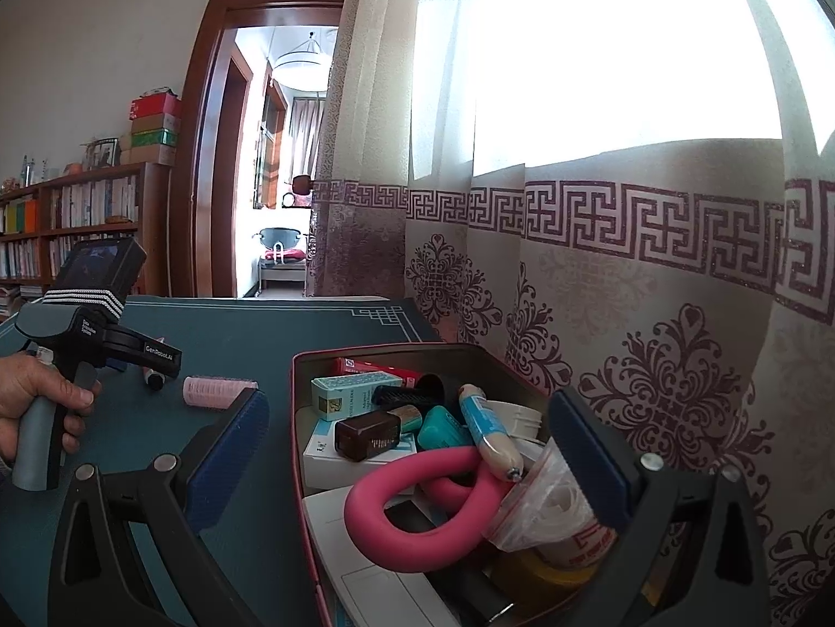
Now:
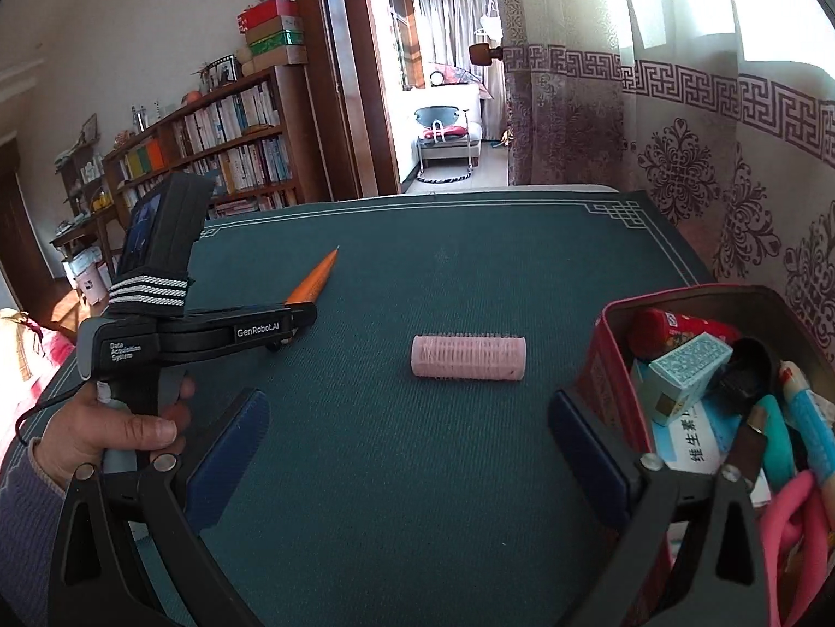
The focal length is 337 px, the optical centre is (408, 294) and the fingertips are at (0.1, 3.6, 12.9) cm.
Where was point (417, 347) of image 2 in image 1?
[187, 383]
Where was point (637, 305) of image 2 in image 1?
[330, 357]
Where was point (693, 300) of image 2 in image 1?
[390, 355]
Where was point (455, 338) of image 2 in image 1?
[212, 380]
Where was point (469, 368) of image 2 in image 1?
[219, 398]
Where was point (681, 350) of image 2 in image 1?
[346, 376]
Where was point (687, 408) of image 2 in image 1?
[349, 410]
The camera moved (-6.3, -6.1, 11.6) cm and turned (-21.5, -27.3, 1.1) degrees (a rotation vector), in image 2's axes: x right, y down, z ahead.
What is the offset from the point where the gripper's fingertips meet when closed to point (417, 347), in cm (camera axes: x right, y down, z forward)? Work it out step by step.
Same point in image 1: (187, 383)
Lens distortion: too large to triangulate
Estimated depth ~ 20.7 cm
Right of the camera = (x - centre x) * depth / focal length = (417 - 408) * 20.7 / 337 = 0.6 cm
Down from the camera = (y - centre y) * depth / focal length = (347 - 294) * 20.7 / 337 = 3.3 cm
Offset = (right, down, depth) - fingertips = (0.6, 3.3, 20.7) - (0.1, 3.6, 12.9) = (0.5, -0.3, 7.8) cm
Between the fingers? no
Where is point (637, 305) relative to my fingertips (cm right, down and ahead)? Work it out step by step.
Same point in image 1: (330, 357)
Lens distortion: too large to triangulate
Estimated depth ~ 16.0 cm
Right of the camera ~ 13.0 cm
Down from the camera ~ 0.6 cm
Offset = (right, down, depth) - fingertips = (13.0, 0.6, 16.0) - (0.1, 3.6, 12.9) = (12.9, -3.0, 3.1) cm
Between the fingers? no
